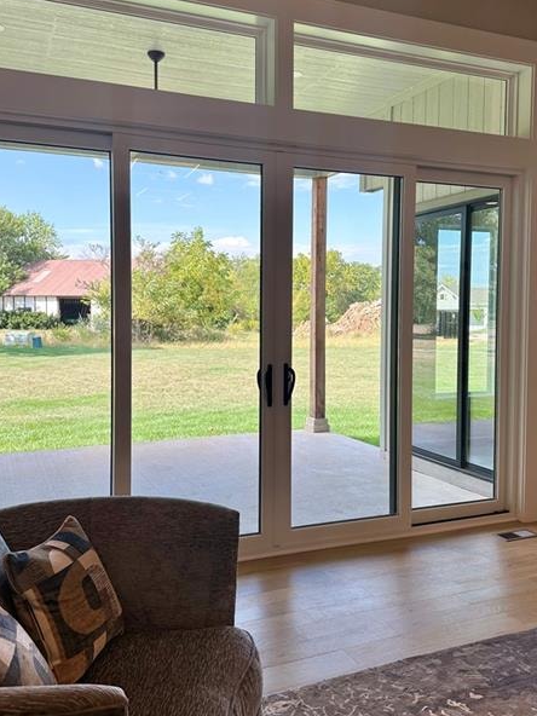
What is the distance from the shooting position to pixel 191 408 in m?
3.33

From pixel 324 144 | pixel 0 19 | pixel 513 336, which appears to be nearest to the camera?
pixel 0 19

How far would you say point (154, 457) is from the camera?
3278 mm

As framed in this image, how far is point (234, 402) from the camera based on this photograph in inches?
133

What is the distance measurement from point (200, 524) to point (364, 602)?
147 cm

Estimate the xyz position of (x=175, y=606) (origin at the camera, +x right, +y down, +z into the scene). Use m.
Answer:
(-0.26, 0.69, 1.68)

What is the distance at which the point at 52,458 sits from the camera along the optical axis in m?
3.09

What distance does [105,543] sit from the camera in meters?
1.72

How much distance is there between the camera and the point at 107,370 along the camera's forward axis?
311 centimetres

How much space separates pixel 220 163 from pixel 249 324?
2.99 feet

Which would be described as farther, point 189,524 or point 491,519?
point 491,519

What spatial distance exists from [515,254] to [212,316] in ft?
7.07

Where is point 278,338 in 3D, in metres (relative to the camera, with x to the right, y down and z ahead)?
(0.06, -0.12, 3.39)

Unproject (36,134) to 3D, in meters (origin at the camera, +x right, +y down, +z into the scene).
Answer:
(-1.14, -1.10, 2.85)

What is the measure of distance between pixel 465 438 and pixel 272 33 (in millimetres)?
2918

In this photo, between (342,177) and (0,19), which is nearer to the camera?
(0,19)

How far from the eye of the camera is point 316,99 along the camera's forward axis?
11.1 feet

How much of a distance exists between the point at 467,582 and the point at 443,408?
4.25 feet

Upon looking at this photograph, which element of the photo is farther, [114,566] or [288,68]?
[288,68]

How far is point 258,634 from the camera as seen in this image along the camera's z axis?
2603mm

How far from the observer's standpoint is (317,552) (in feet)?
11.5

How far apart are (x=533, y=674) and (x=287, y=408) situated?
1701 mm

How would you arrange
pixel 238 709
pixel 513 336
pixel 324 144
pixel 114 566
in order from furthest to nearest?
pixel 513 336 → pixel 324 144 → pixel 114 566 → pixel 238 709
